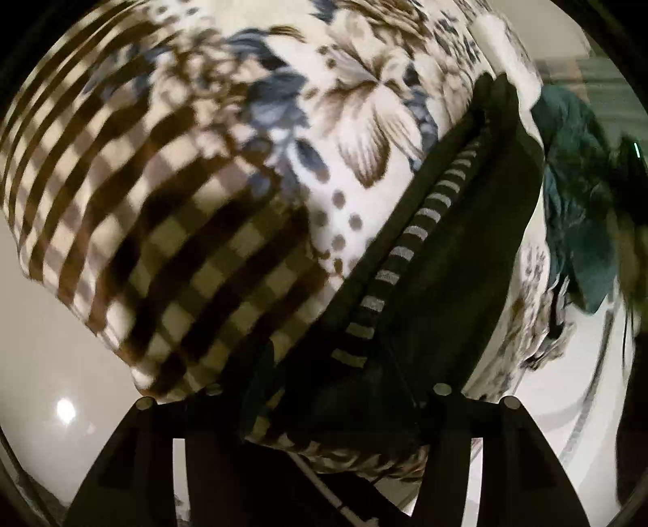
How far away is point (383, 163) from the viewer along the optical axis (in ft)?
0.564

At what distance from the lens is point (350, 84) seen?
0.146 meters

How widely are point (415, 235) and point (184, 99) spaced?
185 millimetres

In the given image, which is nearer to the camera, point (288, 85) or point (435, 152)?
point (288, 85)

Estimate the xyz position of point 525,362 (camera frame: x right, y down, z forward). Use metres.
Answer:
(0.680, 0.301, 0.618)

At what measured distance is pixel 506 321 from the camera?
1.200ft

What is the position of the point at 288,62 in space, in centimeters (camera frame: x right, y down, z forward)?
(-2.7, -14.2, 12.1)

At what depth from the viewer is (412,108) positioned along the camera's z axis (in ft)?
0.591

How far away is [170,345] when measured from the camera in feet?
0.383

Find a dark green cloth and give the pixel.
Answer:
(574,194)

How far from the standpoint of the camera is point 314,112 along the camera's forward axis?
0.138 meters

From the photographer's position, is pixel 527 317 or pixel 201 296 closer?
pixel 201 296

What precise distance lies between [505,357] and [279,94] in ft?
1.882

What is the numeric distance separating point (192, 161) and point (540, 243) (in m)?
0.733

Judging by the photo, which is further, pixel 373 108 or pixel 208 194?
pixel 373 108

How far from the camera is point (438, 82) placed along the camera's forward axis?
19.6cm

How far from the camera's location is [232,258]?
0.131 m

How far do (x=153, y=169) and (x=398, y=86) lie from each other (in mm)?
202
